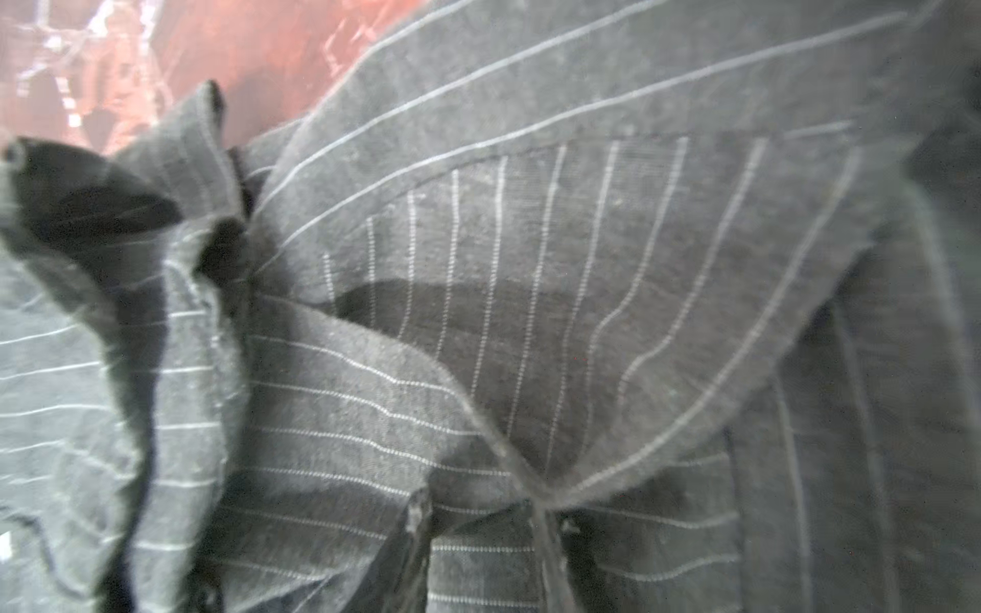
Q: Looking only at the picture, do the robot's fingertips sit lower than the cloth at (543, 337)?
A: Yes.
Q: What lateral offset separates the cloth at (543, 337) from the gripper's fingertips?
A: 1.8cm right.
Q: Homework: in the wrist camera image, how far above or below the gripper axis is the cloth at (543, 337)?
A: 4.2cm up.
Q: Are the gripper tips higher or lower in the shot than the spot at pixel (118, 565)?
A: Higher.
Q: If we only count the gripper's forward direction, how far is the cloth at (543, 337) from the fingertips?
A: 1.3cm.
